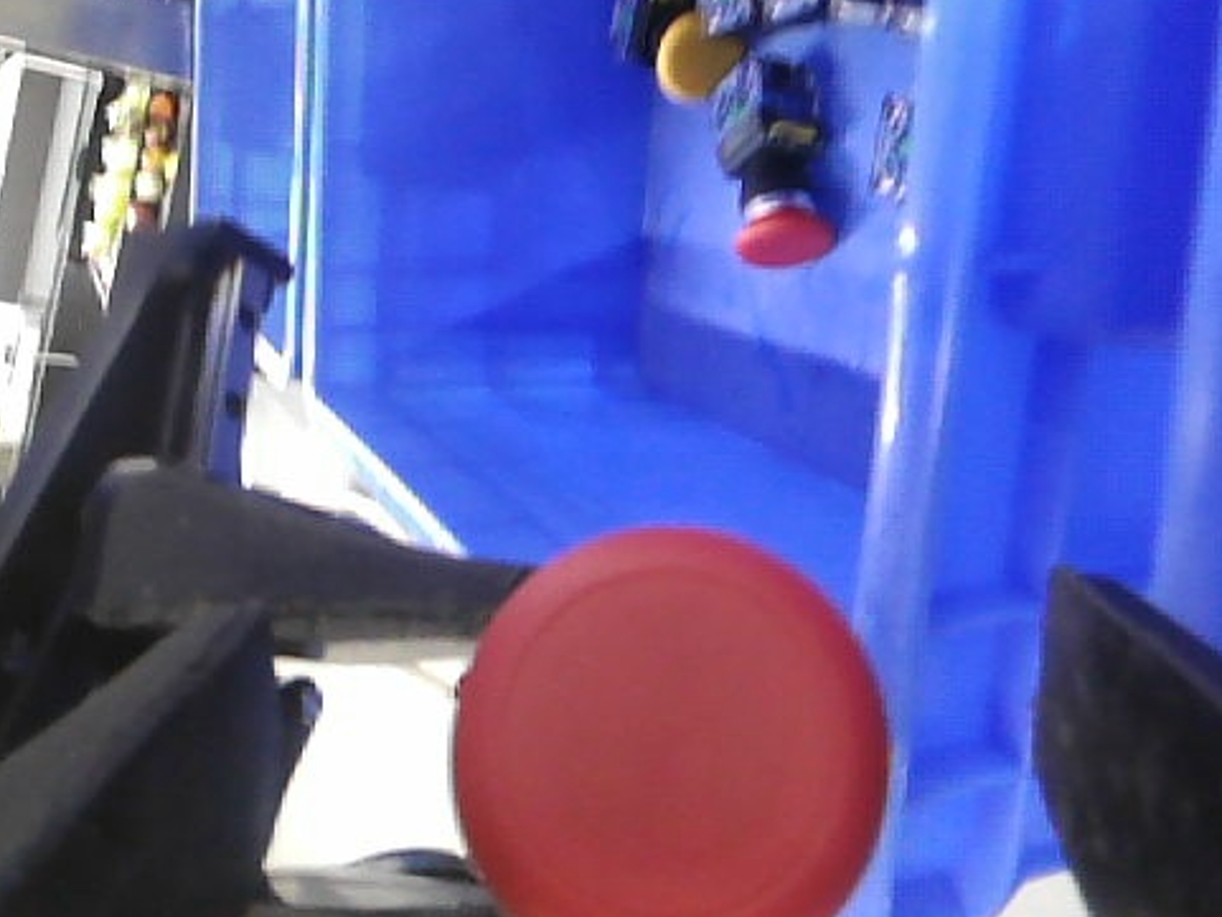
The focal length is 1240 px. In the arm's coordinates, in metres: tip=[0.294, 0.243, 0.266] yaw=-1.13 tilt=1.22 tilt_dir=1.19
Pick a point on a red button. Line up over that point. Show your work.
Red button: at (671, 737)
Spot straight below the gripper: (657, 682)
Error right in the image ≈ 0.004 m
Error up in the image ≈ -0.005 m
Image right, in the arm's axes = (cos(yaw), sin(yaw)) = (cos(-1.13), sin(-1.13)) = (0.427, -0.904)
Image up, in the arm's axes = (-sin(yaw), cos(yaw)) = (0.904, 0.427)
Move = error right × image right + error up × image up = 0.004 × (0.427, -0.904) + (-0.005) × (0.904, 0.427) = (-0.003, -0.006) m
Goal = tip + move = (0.294, 0.243) + (-0.003, -0.006) = (0.291, 0.237) m
Distance to move = √((-0.003)² + (-0.006)²) = 0.007 m
Already lined up (within 0.02 m)? 0.007 < 0.02, so yes
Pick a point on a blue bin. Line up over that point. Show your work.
Blue bin: at (953, 389)
Spot straight below the gripper: (657, 682)
Error right in the image ≈ -0.014 m, ignoring height (the point only appears right of the landing spot because of the viewpoint)
Error up in the image ≈ 0.042 m
Image right, in the arm's axes = (cos(yaw), sin(yaw)) = (cos(-1.13), sin(-1.13)) = (0.427, -0.904)
Image up, in the arm's axes = (-sin(yaw), cos(yaw)) = (0.904, 0.427)
Move = error right × image right + error up × image up = -0.014 × (0.427, -0.904) + 0.042 × (0.904, 0.427) = (0.032, 0.031) m
Goal = tip + move = (0.294, 0.243) + (0.032, 0.031) = (0.326, 0.274) m
Distance to move = √(0.032² + 0.031²) = 0.045 m
Already lined up (within 0.02 m)? 0.045 ≥ 0.02, so no
